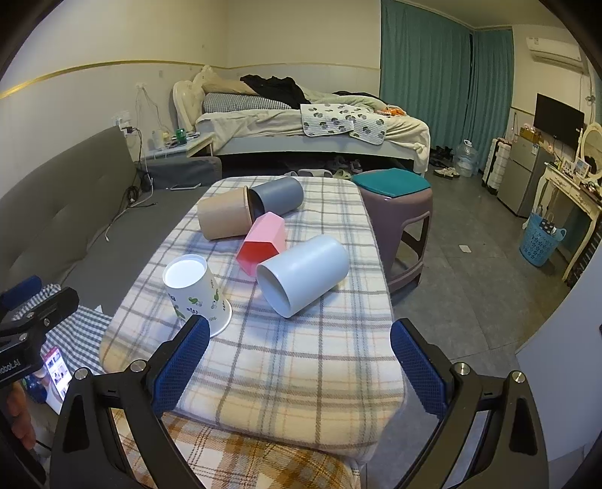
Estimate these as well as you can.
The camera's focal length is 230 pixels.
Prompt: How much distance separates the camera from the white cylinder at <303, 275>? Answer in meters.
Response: Around 0.248 metres.

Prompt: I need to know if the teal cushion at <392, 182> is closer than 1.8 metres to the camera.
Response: Yes.

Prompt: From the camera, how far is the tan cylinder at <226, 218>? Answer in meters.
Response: 0.356 metres or so.

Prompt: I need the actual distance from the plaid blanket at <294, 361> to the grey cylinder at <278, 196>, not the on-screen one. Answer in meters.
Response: ~0.292 metres

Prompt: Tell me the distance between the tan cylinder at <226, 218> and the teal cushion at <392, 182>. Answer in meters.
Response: approx 0.597 metres

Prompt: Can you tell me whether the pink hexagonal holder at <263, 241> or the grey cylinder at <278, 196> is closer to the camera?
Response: That's the pink hexagonal holder.

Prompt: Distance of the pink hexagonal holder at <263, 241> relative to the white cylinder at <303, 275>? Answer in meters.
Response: approx 0.077 metres

